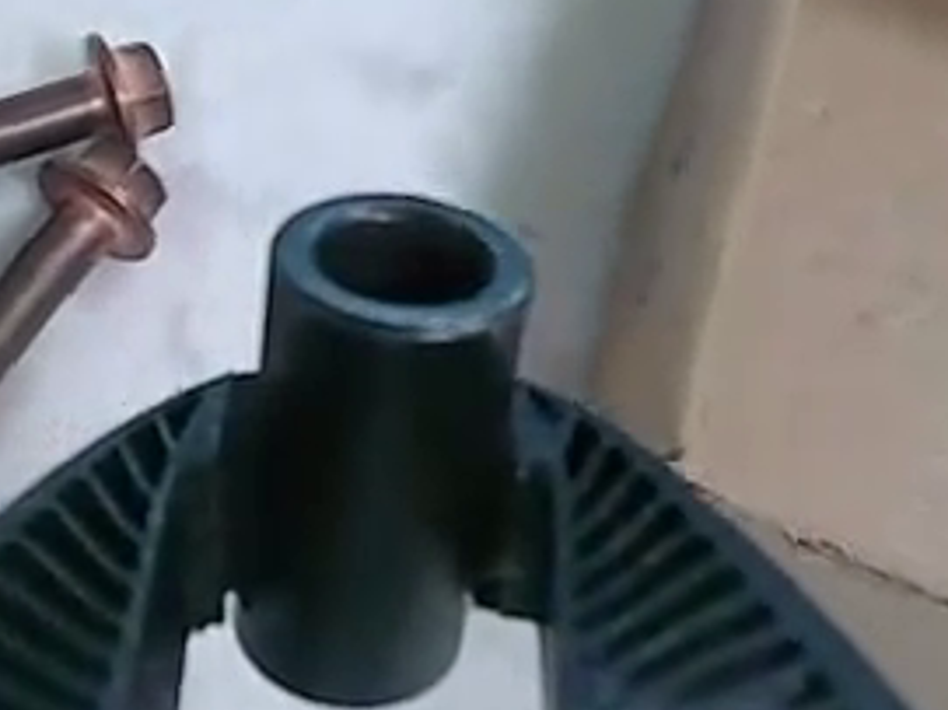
The black sleeve at x=400, y=337 lies at a distance from the cardboard box at x=788, y=8 of about 0.12m.
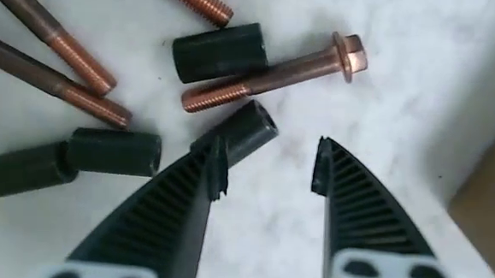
The bolt at x=277, y=72 lies at a distance from the sleeve at x=220, y=52 of about 0.02m.
